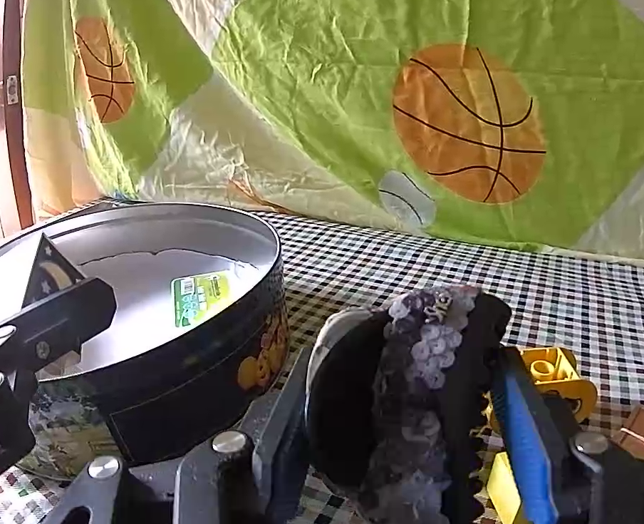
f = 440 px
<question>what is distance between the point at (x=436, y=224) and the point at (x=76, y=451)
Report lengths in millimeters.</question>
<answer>406</answer>
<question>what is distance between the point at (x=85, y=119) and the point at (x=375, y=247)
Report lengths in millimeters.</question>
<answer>497</answer>
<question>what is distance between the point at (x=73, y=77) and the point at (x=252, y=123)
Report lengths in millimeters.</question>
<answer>350</answer>
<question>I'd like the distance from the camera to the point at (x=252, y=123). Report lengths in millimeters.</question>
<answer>505</answer>
